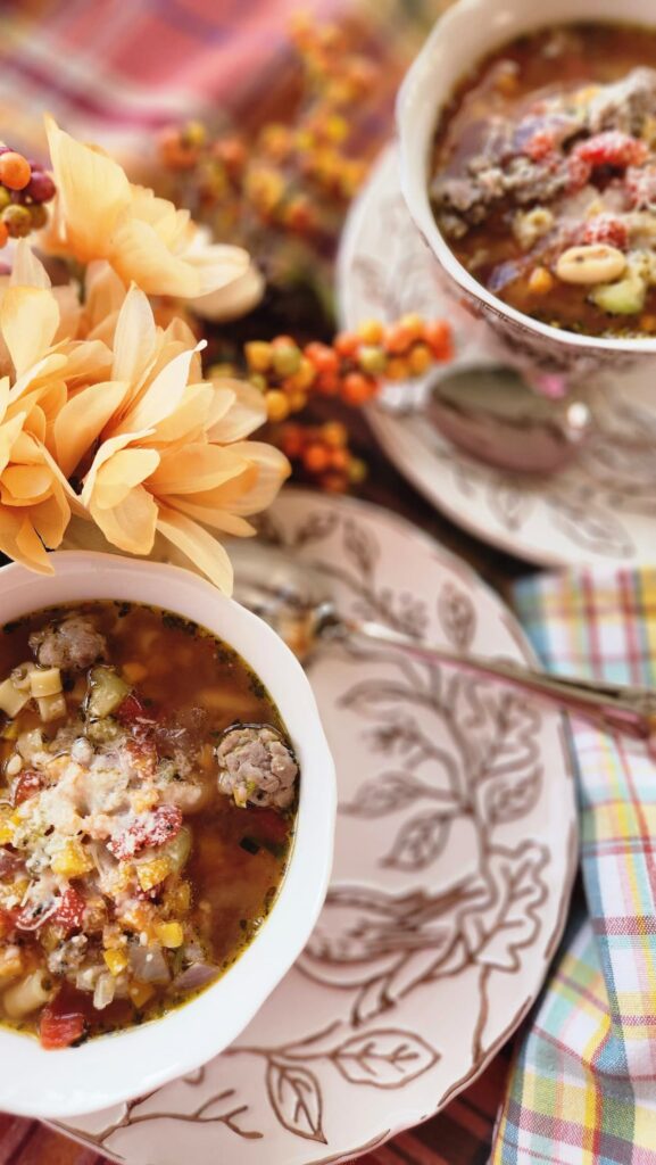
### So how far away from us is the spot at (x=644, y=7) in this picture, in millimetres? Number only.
416

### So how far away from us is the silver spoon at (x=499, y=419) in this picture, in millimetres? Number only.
473

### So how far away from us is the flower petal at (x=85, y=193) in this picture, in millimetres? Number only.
360

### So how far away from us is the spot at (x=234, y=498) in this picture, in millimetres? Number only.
371

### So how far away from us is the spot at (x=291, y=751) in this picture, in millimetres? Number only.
373

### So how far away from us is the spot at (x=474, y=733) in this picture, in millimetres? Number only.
448

